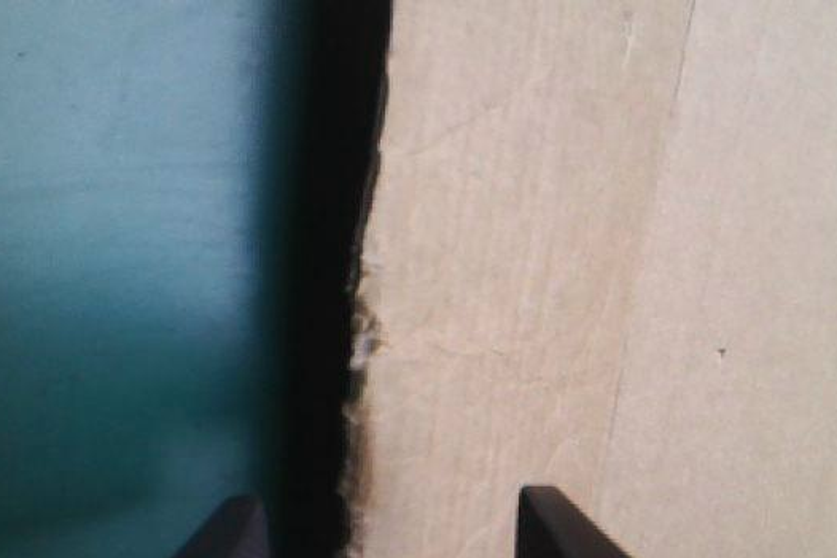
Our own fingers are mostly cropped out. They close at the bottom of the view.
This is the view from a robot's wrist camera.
### To center the box seen at <549, 318> on the gripper's axis, what sideways and vertical motion is required, in centimeters?
right 3.6 centimetres, up 1.5 centimetres

### Along the gripper's pointing direction, how far is the fingertip plane from the box seen at <549, 318>, in centimeters?
around 6.3 centimetres

